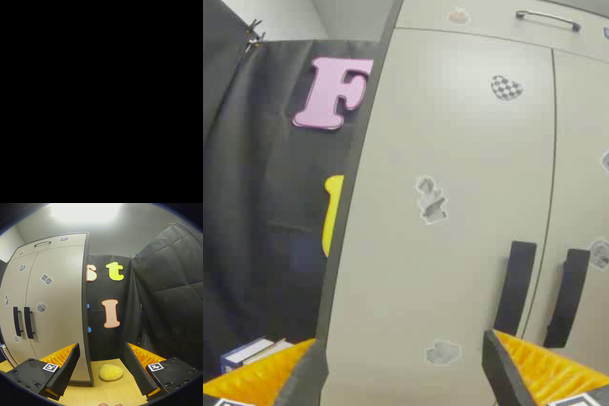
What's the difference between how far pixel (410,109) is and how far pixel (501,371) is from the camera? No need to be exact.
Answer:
approx. 29 centimeters
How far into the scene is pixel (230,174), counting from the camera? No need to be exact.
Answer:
approx. 86 centimeters
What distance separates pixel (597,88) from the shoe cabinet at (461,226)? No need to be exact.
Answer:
approx. 33 centimeters
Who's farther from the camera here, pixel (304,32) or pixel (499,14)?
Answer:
pixel (304,32)
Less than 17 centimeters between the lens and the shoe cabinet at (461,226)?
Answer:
no
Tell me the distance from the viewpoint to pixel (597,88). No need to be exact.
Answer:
approx. 37 centimeters
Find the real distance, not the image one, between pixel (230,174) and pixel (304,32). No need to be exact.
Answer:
approx. 150 centimeters
